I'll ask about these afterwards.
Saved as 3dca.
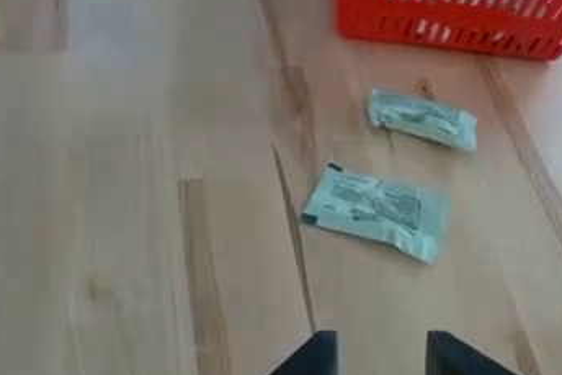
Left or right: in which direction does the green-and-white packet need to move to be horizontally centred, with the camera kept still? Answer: left
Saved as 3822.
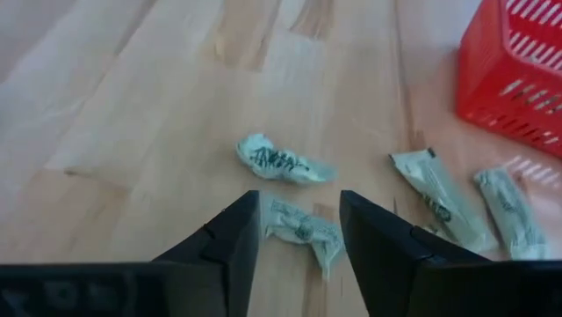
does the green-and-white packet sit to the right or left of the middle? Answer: right
